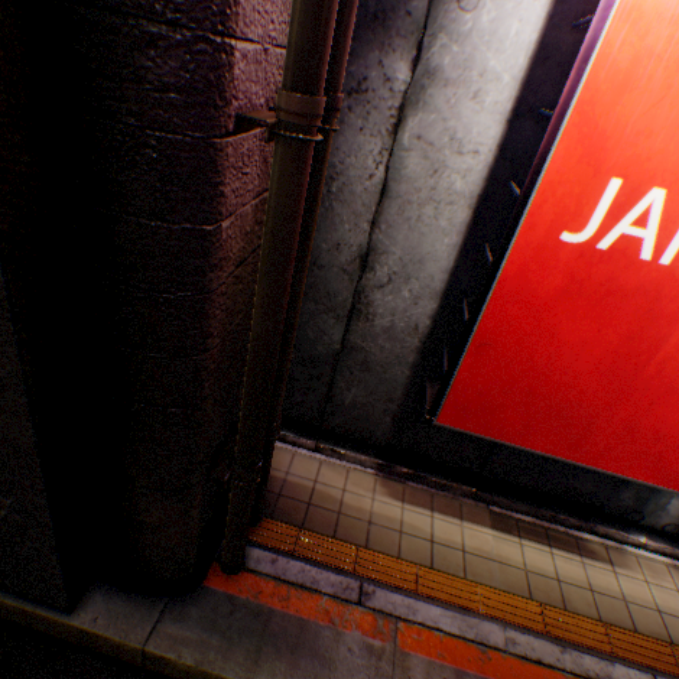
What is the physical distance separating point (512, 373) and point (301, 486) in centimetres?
262

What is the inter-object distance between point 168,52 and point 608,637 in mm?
5800

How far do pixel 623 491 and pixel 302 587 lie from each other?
3.80 m

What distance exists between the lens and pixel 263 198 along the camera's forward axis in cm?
307

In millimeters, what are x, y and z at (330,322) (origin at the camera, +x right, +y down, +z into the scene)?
(-111, -171, 4980)

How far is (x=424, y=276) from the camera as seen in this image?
4.57 metres

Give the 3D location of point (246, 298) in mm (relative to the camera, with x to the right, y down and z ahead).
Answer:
(-673, -290, 3294)

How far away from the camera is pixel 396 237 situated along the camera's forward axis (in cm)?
443

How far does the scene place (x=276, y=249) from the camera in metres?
2.59

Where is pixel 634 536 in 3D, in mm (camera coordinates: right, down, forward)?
(3437, 2312, 5491)

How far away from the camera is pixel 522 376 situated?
13.6 ft

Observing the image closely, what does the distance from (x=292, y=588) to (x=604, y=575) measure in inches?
136

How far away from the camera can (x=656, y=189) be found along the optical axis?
3.32m

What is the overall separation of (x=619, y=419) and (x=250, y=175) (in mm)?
3719

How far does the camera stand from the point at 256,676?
349 centimetres

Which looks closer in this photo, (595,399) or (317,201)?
(317,201)

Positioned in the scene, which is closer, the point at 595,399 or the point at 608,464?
the point at 595,399

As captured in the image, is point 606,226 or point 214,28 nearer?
point 214,28

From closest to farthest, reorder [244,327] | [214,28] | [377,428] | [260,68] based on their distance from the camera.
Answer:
[214,28], [260,68], [244,327], [377,428]

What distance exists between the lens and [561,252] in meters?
3.61

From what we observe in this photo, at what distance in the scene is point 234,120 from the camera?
7.39 feet

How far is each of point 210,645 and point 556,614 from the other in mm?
3331

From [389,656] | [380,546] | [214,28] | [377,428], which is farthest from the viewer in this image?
[377,428]
